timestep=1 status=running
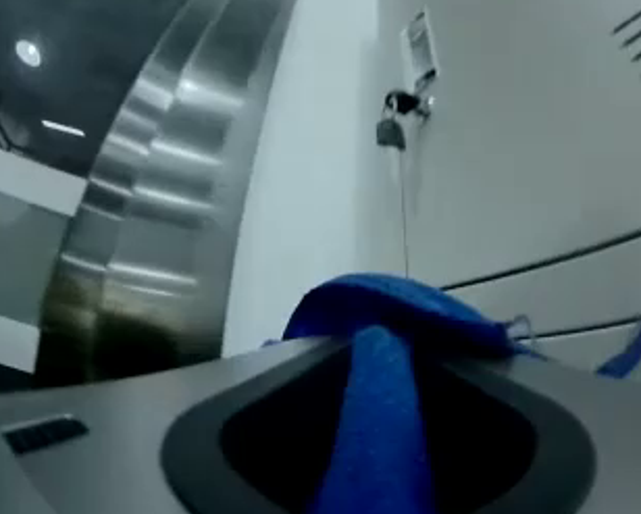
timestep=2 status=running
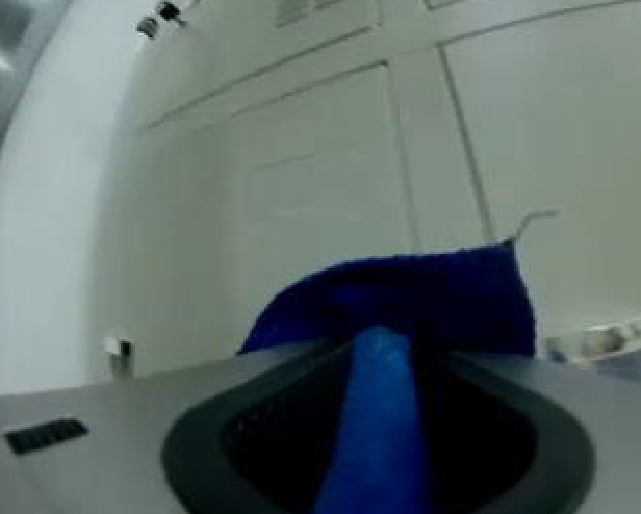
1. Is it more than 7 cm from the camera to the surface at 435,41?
Yes
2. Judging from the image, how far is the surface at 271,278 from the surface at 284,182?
Roughly 5.1 cm in a straight line.
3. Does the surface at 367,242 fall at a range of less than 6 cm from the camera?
No
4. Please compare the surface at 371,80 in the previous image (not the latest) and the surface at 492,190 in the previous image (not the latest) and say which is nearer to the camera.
I'd say the surface at 492,190 in the previous image (not the latest).
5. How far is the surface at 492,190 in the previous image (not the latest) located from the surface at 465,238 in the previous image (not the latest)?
They're about 3.4 cm apart.
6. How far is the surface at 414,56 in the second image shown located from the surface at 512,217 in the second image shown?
Somewhere around 10.0 cm.
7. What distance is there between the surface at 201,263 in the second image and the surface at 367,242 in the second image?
~11.0 cm
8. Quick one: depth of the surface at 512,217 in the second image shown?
Looks like 10.9 cm.
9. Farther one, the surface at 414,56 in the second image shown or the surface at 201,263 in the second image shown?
It would be the surface at 201,263 in the second image shown.
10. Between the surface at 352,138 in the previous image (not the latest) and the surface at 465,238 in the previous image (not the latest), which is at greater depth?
The more distant is the surface at 352,138 in the previous image (not the latest).
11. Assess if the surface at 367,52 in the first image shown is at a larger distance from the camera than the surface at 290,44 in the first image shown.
Yes
